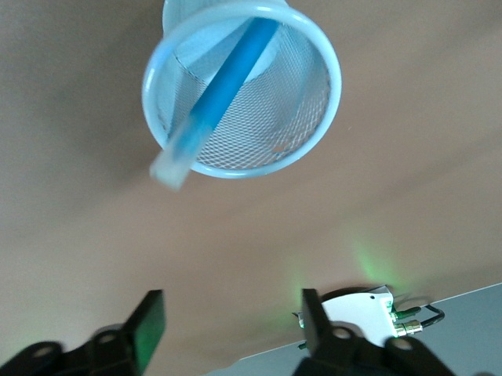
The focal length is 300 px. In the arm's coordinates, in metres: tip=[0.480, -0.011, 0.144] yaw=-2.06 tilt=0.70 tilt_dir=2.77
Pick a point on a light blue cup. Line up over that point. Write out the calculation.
Light blue cup: pixel (281, 111)
Spot straight below the gripper: (221, 134)
Error right in the picture ≈ 0.040 m
Error up in the picture ≈ 0.054 m
Picture right, in the arm's axes = (cos(yaw), sin(yaw)) = (cos(-2.06), sin(-2.06)) = (-0.470, -0.883)
Picture up, in the arm's axes = (-sin(yaw), cos(yaw)) = (0.883, -0.470)
Move = error right × picture right + error up × picture up = 0.040 × (-0.470, -0.883) + 0.054 × (0.883, -0.470) = (0.029, -0.061) m
New position = tip + move = (0.480, -0.011) + (0.029, -0.061) = (0.509, -0.072) m
Length of the move = √(0.029² + (-0.061)²) = 0.068 m
Lined up before the move (within 0.02 m)? 0.068 ≥ 0.02, so no
